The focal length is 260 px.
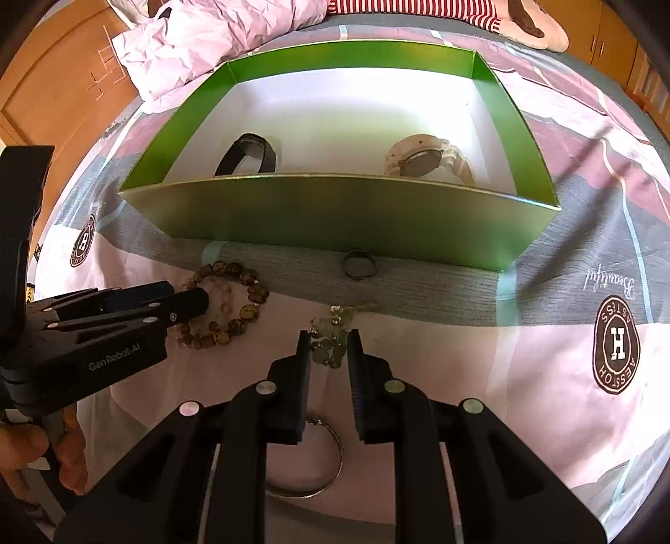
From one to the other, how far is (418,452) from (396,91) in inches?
11.73

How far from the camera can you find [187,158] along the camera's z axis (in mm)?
203

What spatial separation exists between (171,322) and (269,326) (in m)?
0.06

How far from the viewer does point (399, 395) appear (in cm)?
7.2

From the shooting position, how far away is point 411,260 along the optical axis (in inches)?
6.19

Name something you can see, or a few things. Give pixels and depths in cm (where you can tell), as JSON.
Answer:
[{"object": "cream watch", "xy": [423, 161], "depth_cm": 15.4}, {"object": "pink pillow", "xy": [201, 37]}, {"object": "dark ring", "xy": [358, 265]}, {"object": "black watch", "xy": [252, 151], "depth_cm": 20.6}, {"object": "pale green stone ornament", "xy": [330, 334], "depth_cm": 13.5}, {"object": "bead bracelets", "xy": [235, 301]}]

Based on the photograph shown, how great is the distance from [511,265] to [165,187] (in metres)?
0.23

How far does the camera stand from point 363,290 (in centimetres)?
15.5

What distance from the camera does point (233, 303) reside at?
0.17 m

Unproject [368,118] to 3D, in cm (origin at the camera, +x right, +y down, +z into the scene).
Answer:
(3.7, -15.2, 22.0)

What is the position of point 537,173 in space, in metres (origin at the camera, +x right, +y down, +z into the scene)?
(0.108, -0.052, 0.095)

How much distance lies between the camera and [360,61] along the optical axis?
0.20m

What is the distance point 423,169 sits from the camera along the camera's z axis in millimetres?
162

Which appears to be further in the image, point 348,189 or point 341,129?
point 341,129

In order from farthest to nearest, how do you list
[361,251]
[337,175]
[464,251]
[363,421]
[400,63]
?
[400,63] > [361,251] > [464,251] > [337,175] > [363,421]

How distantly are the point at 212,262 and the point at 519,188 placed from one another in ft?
0.71

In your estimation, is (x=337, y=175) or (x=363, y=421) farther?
(x=337, y=175)

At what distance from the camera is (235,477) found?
4.2cm
